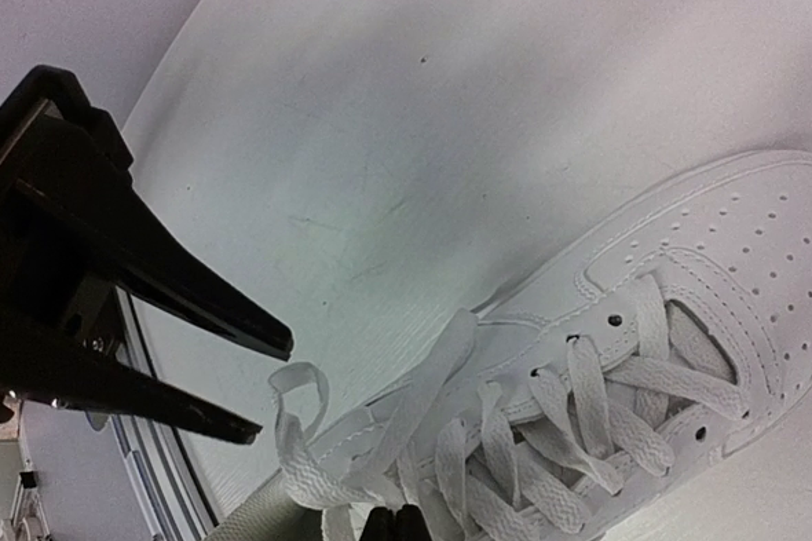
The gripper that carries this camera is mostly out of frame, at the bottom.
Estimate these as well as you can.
The lateral shift required before the jaws line up with the shoe is 5.4 centimetres right.
The remaining forward travel before the fingers are even with the shoe is 2.9 centimetres.
